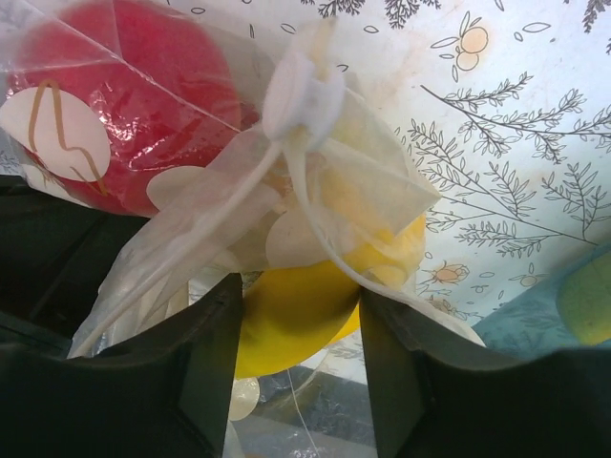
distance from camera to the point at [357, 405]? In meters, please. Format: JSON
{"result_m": 0.353}

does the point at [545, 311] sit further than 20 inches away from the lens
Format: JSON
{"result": false}

